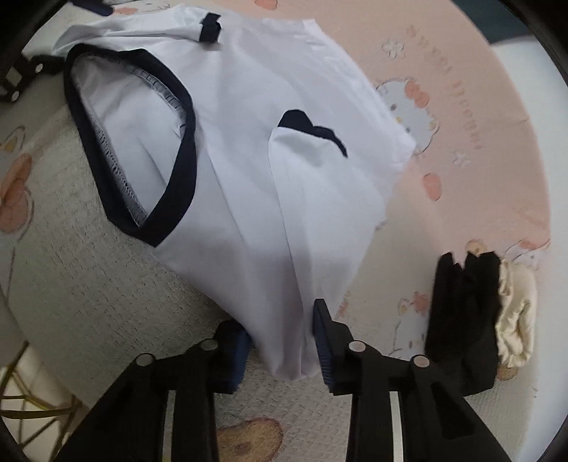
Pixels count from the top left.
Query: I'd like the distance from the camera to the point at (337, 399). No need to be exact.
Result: 14 centimeters
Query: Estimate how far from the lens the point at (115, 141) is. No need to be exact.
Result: 9 centimeters
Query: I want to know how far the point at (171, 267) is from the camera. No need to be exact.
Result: 10 centimeters
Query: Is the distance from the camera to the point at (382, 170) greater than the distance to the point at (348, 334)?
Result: yes
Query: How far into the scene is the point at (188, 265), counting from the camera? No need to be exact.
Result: 10 centimeters
